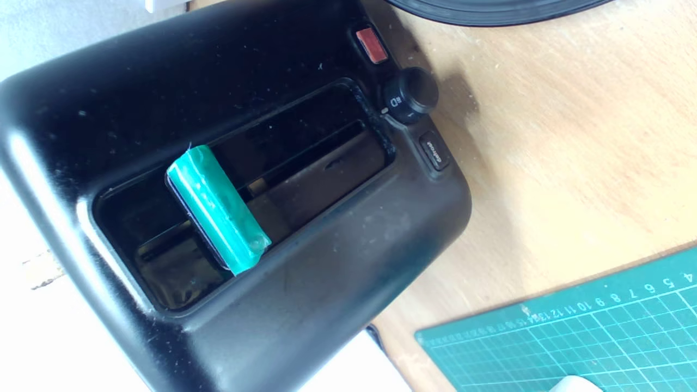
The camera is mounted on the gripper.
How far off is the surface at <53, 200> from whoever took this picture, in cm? 12.8 cm.
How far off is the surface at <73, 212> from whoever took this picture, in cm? 12.8 cm.
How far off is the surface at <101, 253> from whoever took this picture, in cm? 12.9 cm.
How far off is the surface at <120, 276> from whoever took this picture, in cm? 13.1 cm.
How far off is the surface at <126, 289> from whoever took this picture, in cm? 13.1 cm.
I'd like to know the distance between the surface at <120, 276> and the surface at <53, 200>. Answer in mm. 32 mm.
